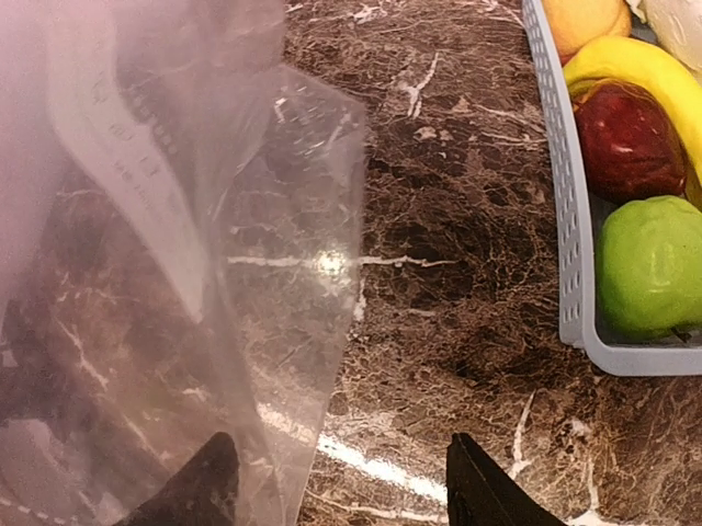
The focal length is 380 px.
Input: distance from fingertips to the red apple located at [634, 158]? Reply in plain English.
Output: The Euclidean distance from the gripper fingertips to the red apple located at [634, 158] is 7.6 inches.
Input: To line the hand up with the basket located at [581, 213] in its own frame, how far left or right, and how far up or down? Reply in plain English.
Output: In gripper coordinates, pointing the fingers straight at the basket located at [581, 213] calls for a shift of 4.0 inches right and 1.9 inches up.
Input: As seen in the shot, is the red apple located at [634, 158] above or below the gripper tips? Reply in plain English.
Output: In the shot, the red apple located at [634, 158] is above the gripper tips.
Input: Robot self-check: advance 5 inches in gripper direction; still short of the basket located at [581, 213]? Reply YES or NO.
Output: NO
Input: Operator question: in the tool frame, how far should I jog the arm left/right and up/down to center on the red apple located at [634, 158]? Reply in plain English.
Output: Aligning the claw with the red apple located at [634, 158] in gripper coordinates takes 5.9 inches right and 2.9 inches up.
